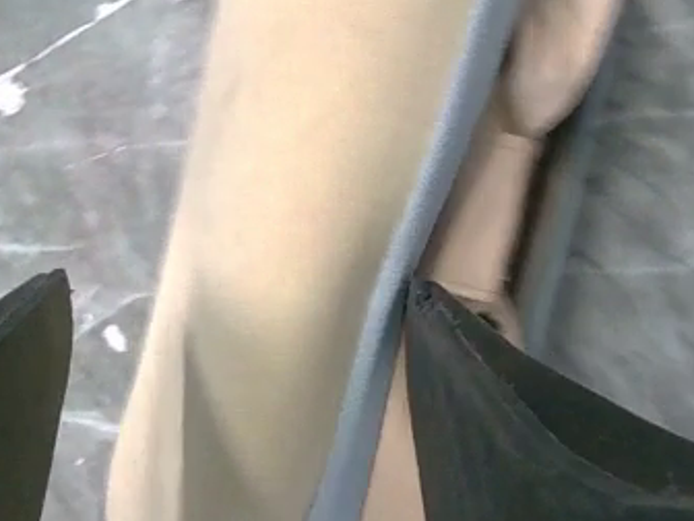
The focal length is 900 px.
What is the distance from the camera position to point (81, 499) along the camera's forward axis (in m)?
0.258

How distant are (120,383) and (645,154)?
15.0 centimetres

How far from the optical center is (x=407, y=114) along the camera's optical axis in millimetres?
144

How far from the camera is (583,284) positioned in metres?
0.212

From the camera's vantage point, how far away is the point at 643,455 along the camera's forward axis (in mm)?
79

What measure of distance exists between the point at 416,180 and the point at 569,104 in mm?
35

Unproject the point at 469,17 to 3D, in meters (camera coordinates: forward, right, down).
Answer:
(0.142, 0.019, -0.039)

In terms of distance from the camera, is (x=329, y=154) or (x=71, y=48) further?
(x=71, y=48)

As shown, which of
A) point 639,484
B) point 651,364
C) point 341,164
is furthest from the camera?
point 651,364

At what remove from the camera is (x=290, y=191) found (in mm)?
152

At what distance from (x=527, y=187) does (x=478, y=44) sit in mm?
34

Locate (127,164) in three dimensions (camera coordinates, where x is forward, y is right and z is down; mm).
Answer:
(246, -62, -27)

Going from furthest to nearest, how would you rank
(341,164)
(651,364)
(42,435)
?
1. (651,364)
2. (341,164)
3. (42,435)

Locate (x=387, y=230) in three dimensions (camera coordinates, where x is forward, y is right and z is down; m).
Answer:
(0.147, 0.006, -0.005)

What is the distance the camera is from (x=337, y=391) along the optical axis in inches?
5.93

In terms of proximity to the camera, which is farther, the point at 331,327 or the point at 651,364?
the point at 651,364

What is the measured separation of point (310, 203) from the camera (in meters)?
0.149

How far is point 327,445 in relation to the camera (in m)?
0.151

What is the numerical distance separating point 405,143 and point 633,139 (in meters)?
0.083

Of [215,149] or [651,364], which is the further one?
[651,364]

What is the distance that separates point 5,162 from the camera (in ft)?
0.846

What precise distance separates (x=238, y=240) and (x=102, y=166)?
10.6 cm

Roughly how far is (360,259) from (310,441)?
3.1 cm
